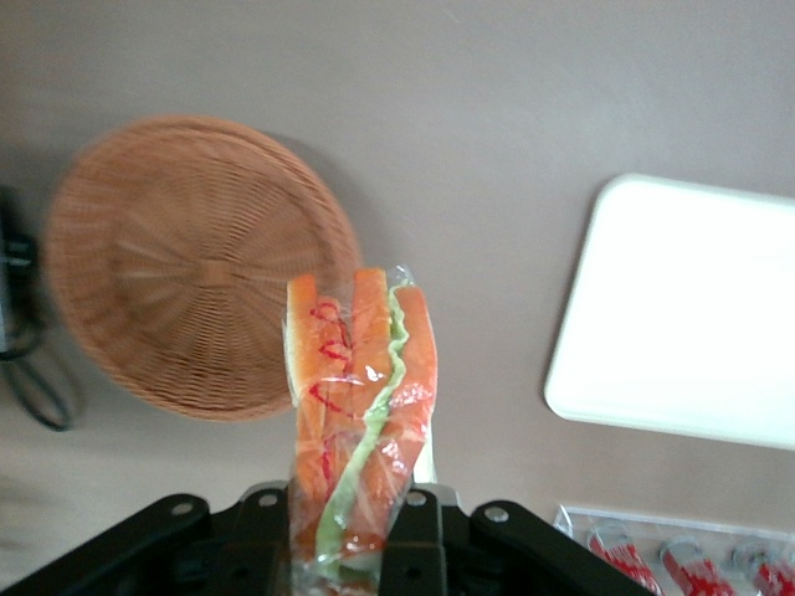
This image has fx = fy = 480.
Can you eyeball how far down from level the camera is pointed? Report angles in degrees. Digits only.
72
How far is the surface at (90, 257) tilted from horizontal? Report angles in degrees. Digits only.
60
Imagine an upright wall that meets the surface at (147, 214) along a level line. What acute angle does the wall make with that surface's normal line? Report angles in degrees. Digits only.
1
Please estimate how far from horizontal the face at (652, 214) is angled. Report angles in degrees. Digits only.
1
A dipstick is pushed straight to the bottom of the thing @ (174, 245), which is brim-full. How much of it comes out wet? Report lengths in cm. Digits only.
4
